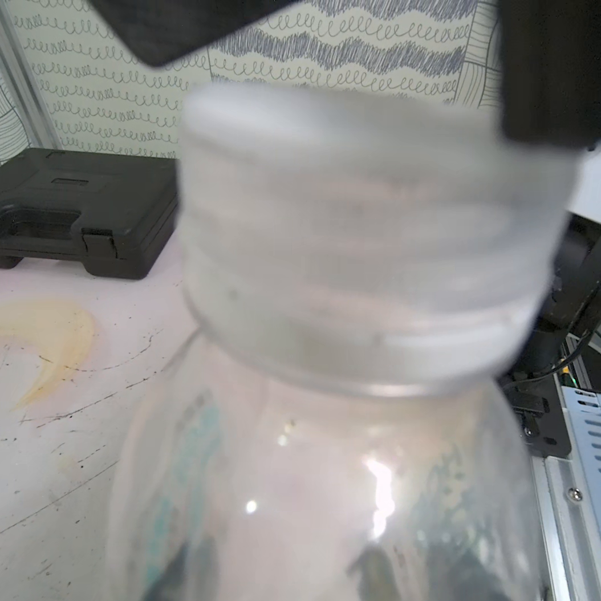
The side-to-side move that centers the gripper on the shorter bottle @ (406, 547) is 1.4 centimeters right.
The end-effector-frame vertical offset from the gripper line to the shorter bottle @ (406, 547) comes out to 2.8 centimeters up.
